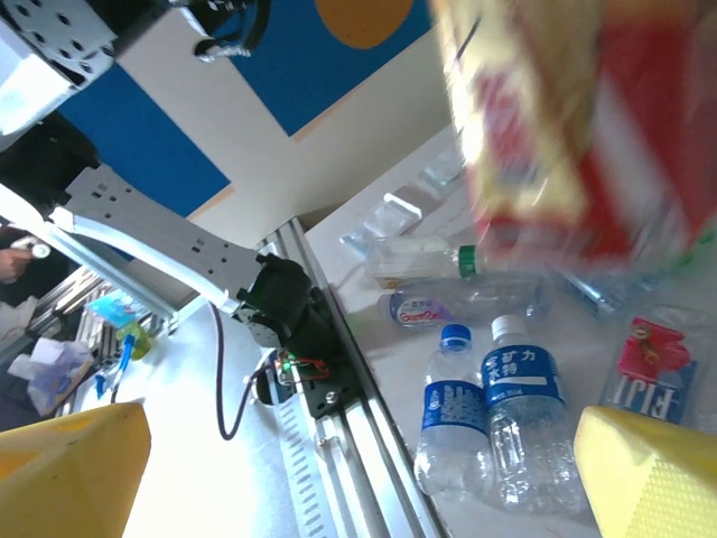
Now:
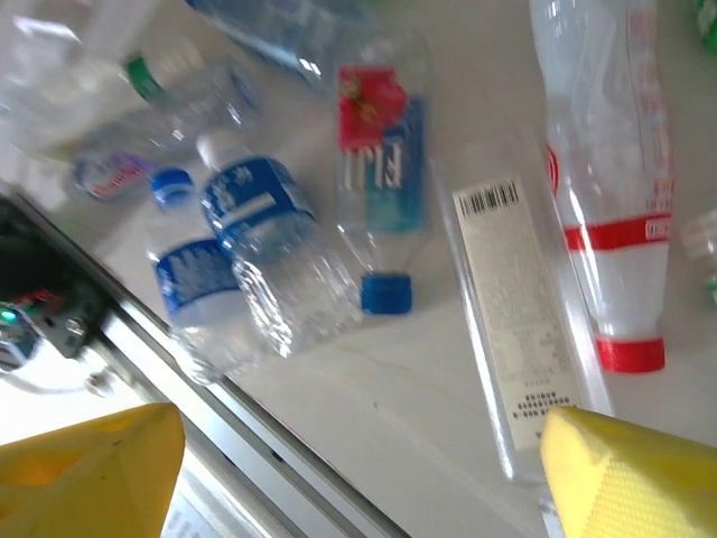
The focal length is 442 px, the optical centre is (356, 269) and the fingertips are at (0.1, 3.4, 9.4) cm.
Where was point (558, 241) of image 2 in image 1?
out of view
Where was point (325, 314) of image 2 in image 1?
[553, 488]
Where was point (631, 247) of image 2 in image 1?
out of view
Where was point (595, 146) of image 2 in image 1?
out of view
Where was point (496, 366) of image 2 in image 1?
out of view
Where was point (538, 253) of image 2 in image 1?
out of view
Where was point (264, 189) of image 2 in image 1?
[541, 373]
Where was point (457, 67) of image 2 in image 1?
out of view
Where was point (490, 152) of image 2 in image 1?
out of view
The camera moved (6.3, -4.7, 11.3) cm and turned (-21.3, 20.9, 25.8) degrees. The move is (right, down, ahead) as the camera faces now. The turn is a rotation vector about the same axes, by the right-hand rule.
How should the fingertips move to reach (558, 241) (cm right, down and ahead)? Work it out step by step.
In image 1: out of view, so can't triangulate
Depth by eye: about 20.6 cm
Right of the camera = (x - centre x) * depth / focal length = (558 - 356) * 20.6 / 442 = 9.4 cm
Down from the camera = (y - centre y) * depth / focal length = (241 - 269) * 20.6 / 442 = -1.3 cm
Offset = (right, down, depth) - fingertips = (9.4, -1.3, 20.6) - (0.1, 3.4, 9.4) = (9.3, -4.7, 11.2) cm
If I closed now, would that point be between the fingertips? no
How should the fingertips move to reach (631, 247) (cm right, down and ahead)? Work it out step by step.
In image 1: out of view, so can't triangulate
Depth by eye: about 20.3 cm
Right of the camera: about 12.8 cm
Down from the camera: about -1.0 cm
Offset = (right, down, depth) - fingertips = (12.8, -1.0, 20.3) - (0.1, 3.4, 9.4) = (12.7, -4.4, 10.9) cm
If I closed now, would that point be between the fingertips? no
